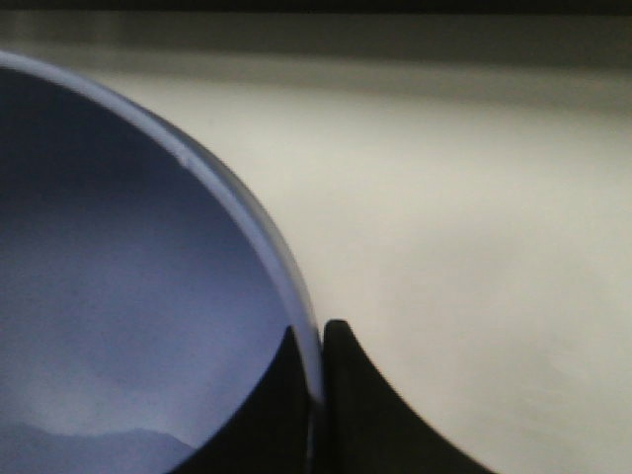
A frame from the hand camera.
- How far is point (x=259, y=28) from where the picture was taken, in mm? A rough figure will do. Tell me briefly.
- That's 370 millimeters.
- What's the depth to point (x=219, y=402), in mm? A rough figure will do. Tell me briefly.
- 142 millimeters from the camera.
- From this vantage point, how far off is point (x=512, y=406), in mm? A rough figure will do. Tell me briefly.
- I'd estimate 367 millimeters.
